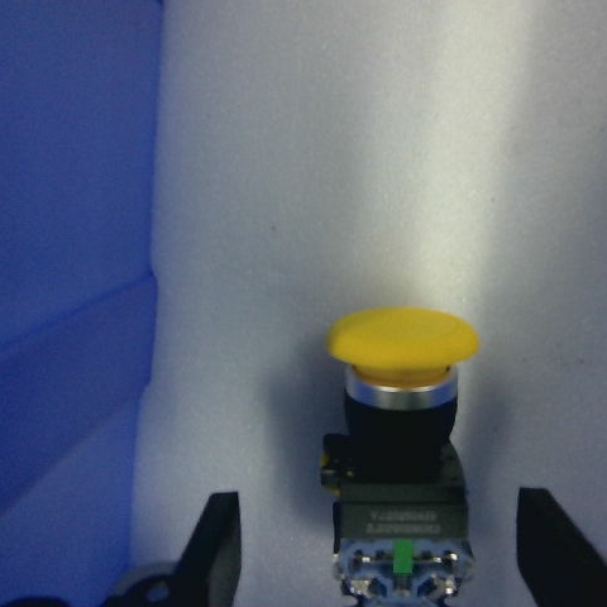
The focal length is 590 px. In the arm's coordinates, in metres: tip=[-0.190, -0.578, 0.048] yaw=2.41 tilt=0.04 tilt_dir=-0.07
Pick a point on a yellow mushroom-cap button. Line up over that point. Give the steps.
Yellow mushroom-cap button: at (397, 347)
Spot straight below the gripper: (377, 515)
Error right in the image ≈ 0.005 m
Error up in the image ≈ 0.048 m
Image right, in the arm's axes = (cos(yaw), sin(yaw)) = (cos(2.41), sin(2.41)) = (-0.744, 0.668)
Image up, in the arm's axes = (-sin(yaw), cos(yaw)) = (-0.668, -0.744)
Move = error right × image right + error up × image up = 0.005 × (-0.744, 0.668) + 0.048 × (-0.668, -0.744) = (-0.036, -0.032) m
Target = tip + move = (-0.190, -0.578) + (-0.036, -0.032) = (-0.226, -0.610) m
Distance to move = √((-0.036)² + (-0.032)²) = 0.048 m
Lined up to begin with (within 0.02 m)? 0.048 ≥ 0.02, so no
